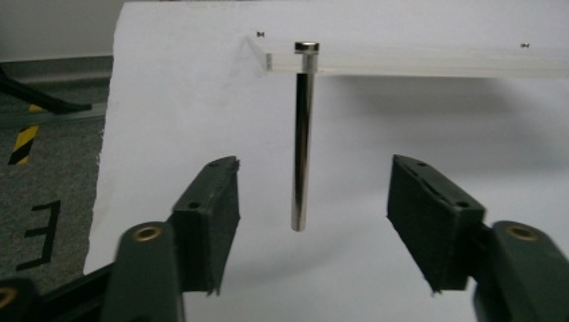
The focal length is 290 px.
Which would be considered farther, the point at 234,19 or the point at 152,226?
the point at 234,19

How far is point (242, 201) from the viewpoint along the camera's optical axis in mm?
164

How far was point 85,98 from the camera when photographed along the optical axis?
3.638 feet

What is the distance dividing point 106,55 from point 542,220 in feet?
4.727

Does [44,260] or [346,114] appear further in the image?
[44,260]

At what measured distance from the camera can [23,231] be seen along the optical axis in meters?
0.750

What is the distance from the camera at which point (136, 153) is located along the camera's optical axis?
18.2 cm

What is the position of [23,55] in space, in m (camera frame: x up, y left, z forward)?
(0.392, 0.968, 1.072)

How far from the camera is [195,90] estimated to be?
9.19 inches

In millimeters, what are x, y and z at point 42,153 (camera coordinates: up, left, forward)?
(25, 779, 927)

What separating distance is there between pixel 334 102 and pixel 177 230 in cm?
19.2

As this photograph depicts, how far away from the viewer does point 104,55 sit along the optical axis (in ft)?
3.913

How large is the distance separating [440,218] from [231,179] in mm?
59

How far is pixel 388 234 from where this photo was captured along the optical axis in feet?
0.515

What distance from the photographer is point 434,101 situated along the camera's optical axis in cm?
25.3

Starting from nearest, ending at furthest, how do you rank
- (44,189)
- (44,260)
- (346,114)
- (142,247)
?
(142,247), (346,114), (44,260), (44,189)

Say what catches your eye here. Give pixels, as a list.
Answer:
- clear panel [416, 61]

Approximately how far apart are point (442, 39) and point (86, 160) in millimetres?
1015
